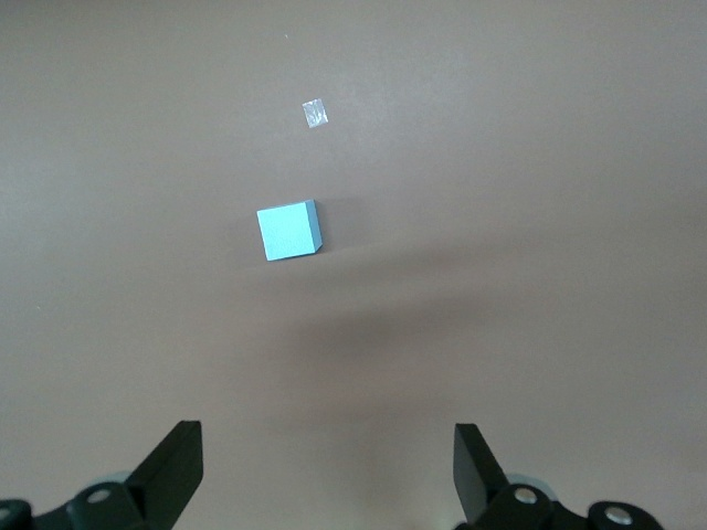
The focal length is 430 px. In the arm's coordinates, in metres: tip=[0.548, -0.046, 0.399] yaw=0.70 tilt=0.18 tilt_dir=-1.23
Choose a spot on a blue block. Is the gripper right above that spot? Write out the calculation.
Blue block: at (291, 232)
Where the gripper would land: (368, 240)
Offset right in the picture ≈ -0.086 m
Offset up in the picture ≈ 0.020 m
Picture right, in the arm's axes = (cos(yaw), sin(yaw)) = (cos(0.70), sin(0.70)) = (0.765, 0.644)
Picture up, in the arm's axes = (-sin(yaw), cos(yaw)) = (-0.644, 0.765)
Move = offset right * picture right + offset up * picture up = -0.086 * (0.765, 0.644) + 0.020 * (-0.644, 0.765) = (-0.079, -0.040) m
Goal = tip + move = (0.548, -0.046) + (-0.079, -0.040) = (0.469, -0.086) m
Length of the move = sqrt((-0.079)^2 + (-0.040)^2) = 0.089 m
Lined up (within 0.02 m)? 0.089 >= 0.02, so no
